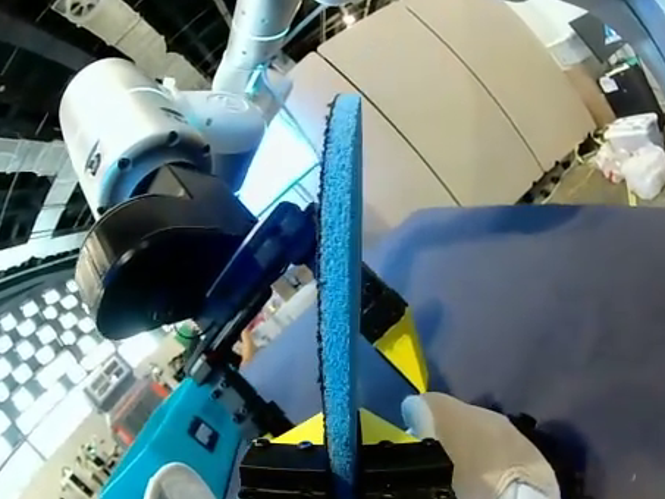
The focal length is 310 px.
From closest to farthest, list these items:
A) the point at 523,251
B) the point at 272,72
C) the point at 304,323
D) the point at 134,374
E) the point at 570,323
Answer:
the point at 570,323 < the point at 523,251 < the point at 272,72 < the point at 304,323 < the point at 134,374

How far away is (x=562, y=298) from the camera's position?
0.714 ft

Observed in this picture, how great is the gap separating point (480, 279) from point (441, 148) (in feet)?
6.35

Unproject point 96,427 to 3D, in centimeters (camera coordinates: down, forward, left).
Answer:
(296.1, 365.6, 434.7)

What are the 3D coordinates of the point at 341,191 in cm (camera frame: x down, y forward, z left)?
(-1.3, 6.6, -0.2)

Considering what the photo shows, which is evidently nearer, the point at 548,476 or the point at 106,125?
the point at 548,476

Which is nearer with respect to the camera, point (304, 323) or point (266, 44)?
point (266, 44)

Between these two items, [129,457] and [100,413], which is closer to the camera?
[129,457]

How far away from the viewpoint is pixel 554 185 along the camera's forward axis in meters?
1.98

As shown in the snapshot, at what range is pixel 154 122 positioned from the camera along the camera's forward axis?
16.6 cm

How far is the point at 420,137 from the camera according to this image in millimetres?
2026

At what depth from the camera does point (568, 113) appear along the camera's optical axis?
1.90 meters

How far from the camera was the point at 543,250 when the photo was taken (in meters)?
0.29

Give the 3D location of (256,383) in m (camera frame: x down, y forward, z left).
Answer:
(0.332, 0.712, 0.196)

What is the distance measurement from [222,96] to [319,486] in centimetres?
34.3

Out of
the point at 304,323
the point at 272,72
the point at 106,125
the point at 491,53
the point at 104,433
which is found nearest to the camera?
the point at 106,125

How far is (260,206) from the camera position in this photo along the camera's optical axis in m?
1.77

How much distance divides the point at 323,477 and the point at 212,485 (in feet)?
1.44

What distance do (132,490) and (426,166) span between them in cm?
223.9

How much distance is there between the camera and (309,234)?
0.482ft

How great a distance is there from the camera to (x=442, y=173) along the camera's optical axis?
6.793ft

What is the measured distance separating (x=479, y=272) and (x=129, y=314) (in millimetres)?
383

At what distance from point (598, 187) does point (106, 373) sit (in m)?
4.47
